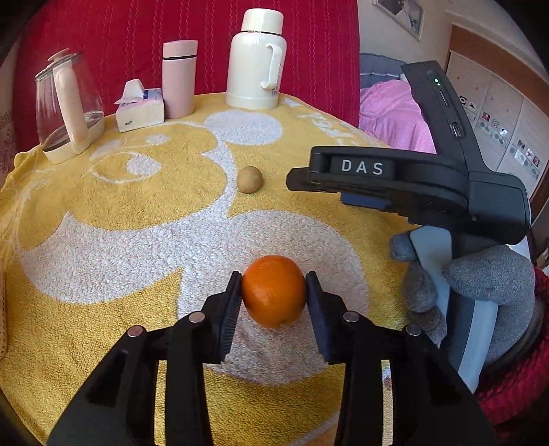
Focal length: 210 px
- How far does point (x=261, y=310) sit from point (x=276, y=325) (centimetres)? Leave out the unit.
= 1.2
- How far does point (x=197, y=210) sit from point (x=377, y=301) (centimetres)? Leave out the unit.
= 17.2
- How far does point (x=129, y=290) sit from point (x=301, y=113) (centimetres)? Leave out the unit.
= 46.2
